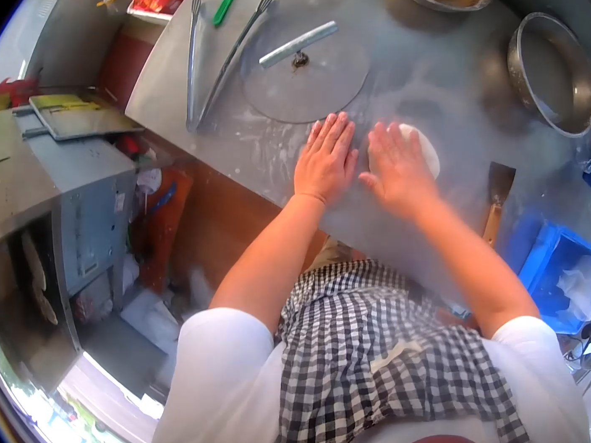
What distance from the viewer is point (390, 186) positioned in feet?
1.308

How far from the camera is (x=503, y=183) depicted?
40.9 cm

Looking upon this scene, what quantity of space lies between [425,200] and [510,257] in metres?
0.333

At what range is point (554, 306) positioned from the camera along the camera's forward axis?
1.519 feet

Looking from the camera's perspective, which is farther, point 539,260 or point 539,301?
point 539,301

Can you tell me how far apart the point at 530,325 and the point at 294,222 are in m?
0.360

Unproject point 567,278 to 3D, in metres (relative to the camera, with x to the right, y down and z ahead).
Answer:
(0.800, 0.171, 0.432)

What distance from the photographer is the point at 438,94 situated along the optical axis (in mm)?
390

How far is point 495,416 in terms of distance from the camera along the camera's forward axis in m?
0.107

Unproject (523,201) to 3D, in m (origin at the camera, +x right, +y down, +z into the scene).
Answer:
(0.502, -0.052, 0.411)

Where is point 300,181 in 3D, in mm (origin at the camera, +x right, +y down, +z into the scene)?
(9, -71, 457)

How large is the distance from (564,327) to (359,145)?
90.8cm

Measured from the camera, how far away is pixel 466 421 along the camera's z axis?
11.2cm

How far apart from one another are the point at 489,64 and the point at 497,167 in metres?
0.233

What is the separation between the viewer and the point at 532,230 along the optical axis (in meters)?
0.423

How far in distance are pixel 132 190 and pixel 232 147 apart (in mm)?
740

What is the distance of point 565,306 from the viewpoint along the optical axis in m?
0.446

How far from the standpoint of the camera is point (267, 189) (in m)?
0.507

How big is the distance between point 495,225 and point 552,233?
165 millimetres
